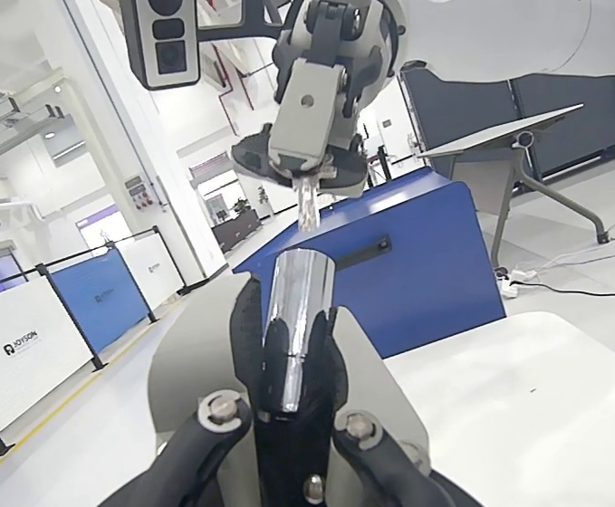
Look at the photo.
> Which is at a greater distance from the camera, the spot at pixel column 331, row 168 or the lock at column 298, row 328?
The spot at pixel column 331, row 168
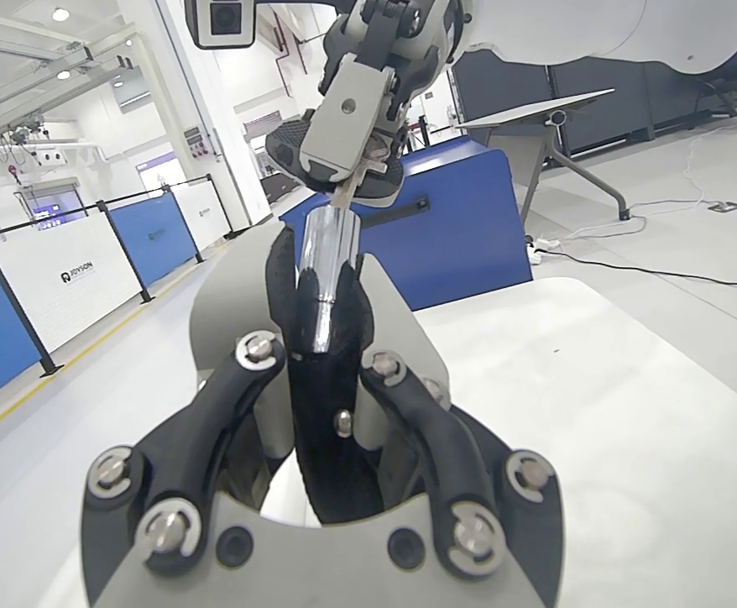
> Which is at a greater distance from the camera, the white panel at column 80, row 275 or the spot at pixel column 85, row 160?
The spot at pixel column 85, row 160
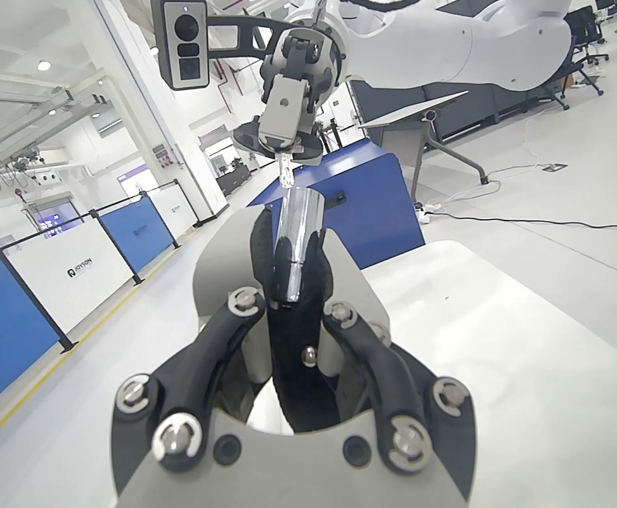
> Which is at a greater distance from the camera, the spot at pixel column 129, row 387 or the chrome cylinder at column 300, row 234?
The chrome cylinder at column 300, row 234
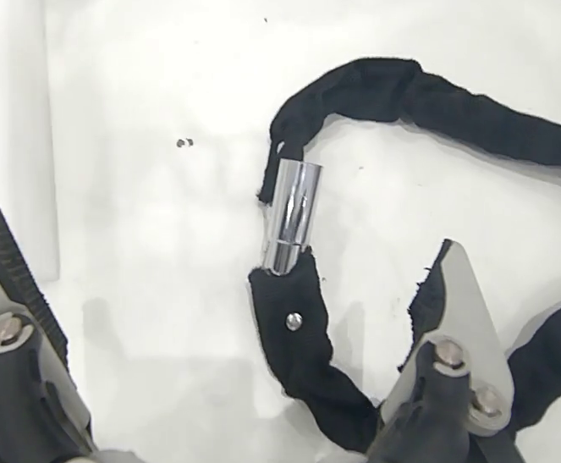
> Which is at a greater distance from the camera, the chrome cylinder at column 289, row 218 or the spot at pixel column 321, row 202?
The spot at pixel column 321, row 202
